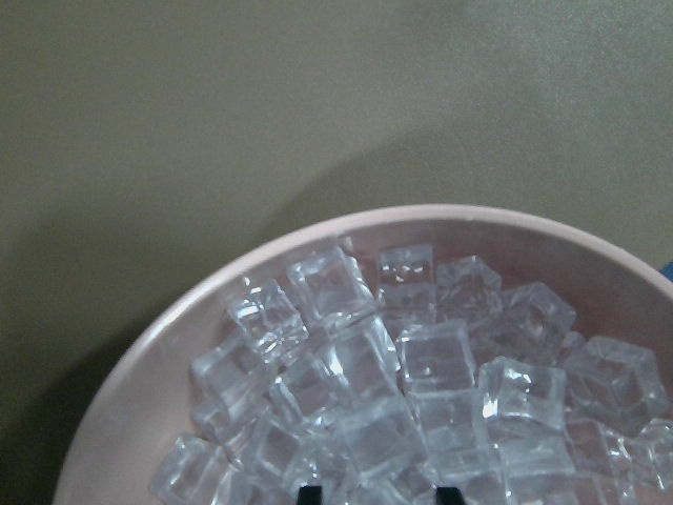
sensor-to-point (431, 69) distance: 21 cm
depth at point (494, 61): 21 cm
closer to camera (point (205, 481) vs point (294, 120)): point (205, 481)
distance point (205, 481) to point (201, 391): 3 cm
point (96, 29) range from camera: 20 cm
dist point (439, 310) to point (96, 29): 18 cm
